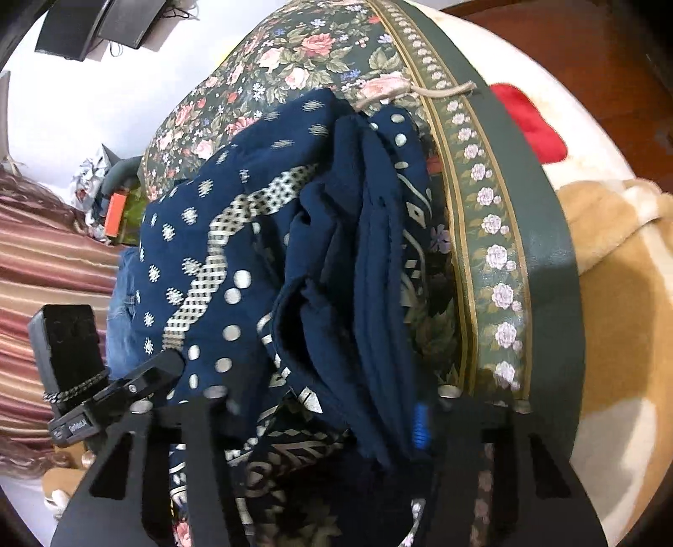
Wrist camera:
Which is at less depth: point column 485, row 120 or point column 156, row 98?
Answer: point column 485, row 120
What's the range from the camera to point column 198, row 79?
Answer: about 938 millimeters
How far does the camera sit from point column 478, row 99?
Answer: about 129 millimeters
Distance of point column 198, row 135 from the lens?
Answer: about 446 millimeters
